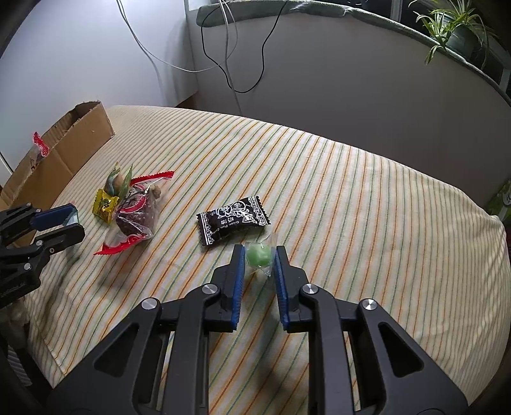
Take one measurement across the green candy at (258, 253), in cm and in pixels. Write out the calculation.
Physical span ≈ 1.5 cm
Edge pixels: (258, 243), (258, 267)
Span in the image = 267 - 243 = 24 px
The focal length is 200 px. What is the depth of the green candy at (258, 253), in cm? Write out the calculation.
Depth = focal length * physical span / span in the image = 200 * 1.5 / 24 = 12.5 cm
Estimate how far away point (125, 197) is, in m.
0.131
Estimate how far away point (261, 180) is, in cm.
17.2
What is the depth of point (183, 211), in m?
0.156
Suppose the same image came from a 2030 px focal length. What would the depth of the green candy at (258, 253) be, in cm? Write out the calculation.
Depth = focal length * physical span / span in the image = 2030 * 1.5 / 24 = 126.9 cm
